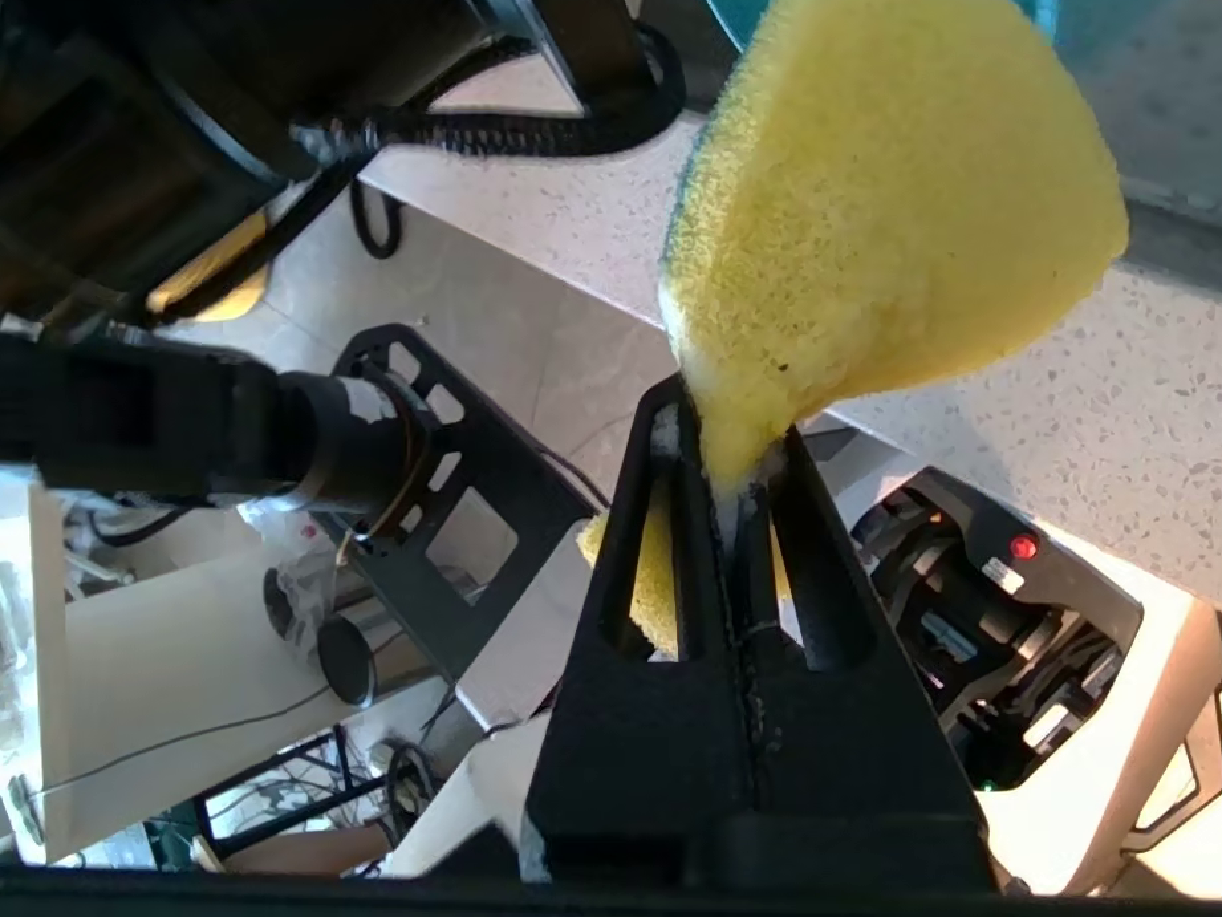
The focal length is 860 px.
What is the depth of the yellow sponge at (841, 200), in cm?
10.5
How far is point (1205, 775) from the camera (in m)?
0.91
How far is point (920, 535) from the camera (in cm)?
109.1
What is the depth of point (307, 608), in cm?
197.0
